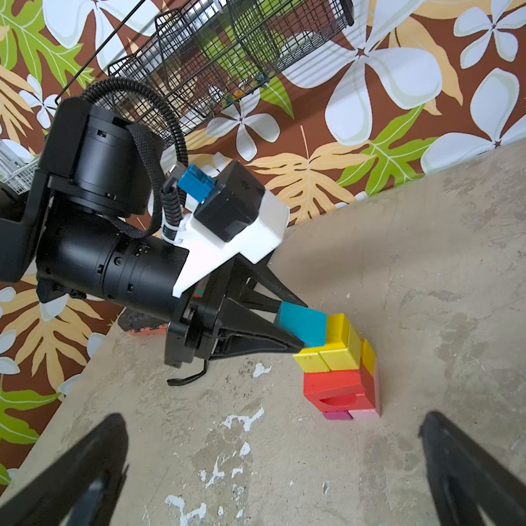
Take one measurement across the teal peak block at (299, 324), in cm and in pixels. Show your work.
Real span ≈ 4.3 cm
Endpoints: (276, 318), (326, 333)
Apparent span = √((326 − 276)² + (333 − 318)²) = 52 px
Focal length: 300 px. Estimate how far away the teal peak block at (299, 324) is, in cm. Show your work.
Distance = focal length × real span ÷ apparent span = 300 × 4.3 ÷ 52 = 24.8 cm
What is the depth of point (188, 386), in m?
0.489
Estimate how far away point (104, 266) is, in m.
0.209
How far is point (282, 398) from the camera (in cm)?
37.7
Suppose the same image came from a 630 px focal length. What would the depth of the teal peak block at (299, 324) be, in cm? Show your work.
Distance = focal length × real span ÷ apparent span = 630 × 4.3 ÷ 52 = 52.1 cm
